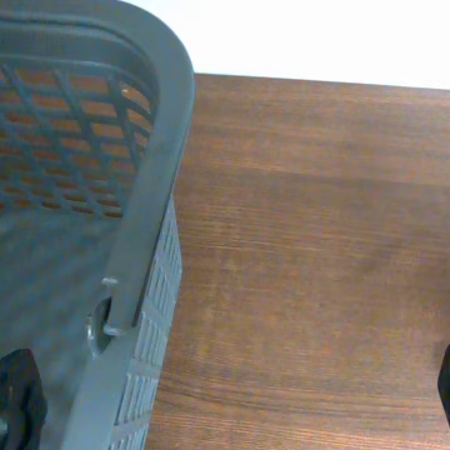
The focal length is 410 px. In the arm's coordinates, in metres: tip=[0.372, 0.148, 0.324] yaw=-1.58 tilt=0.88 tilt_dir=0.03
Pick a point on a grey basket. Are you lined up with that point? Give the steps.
Grey basket: pixel (18, 99)
Where the gripper would land, going straight down: (255, 401)
Offset right in the image ≈ -0.176 m
Offset up in the image ≈ 0.201 m
Image right, in the arm's axes = (cos(yaw), sin(yaw)) = (cos(-1.58), sin(-1.58)) = (-0.009, -1.000)
Image up, in the arm's axes = (-sin(yaw), cos(yaw)) = (1.000, -0.009)
Move = offset right × image right + offset up × image up = -0.176 × (-0.009, -1.000) + 0.201 × (1.000, -0.009) = (0.203, 0.174) m
Goal = tip + move = (0.372, 0.148) + (0.203, 0.174) = (0.575, 0.322) m
Length of the move = √(0.203² + 0.174²) = 0.267 m
Lined up (within 0.02 m)? 0.267 ≥ 0.02, so no
